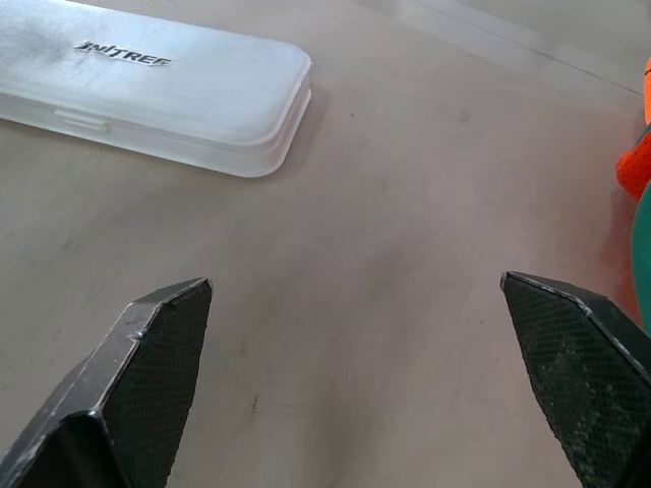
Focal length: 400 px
Is the spot at <69, 221> at a shallower depth than the spot at <326, 415>? Reply YES or NO.
NO

Next: the spot at <76, 418> or the spot at <305, 165>, which is closer to the camera? Answer in a sentence.
I'd say the spot at <76, 418>.

Which sits further from the lens, the spot at <80, 131> or the spot at <95, 424>? Answer in a sentence.
That's the spot at <80, 131>.

I need the actual distance from the spot at <326, 415> to the spot at <69, 221>, not the on-screen one. Tell me briefly.
About 13.0 cm apart.

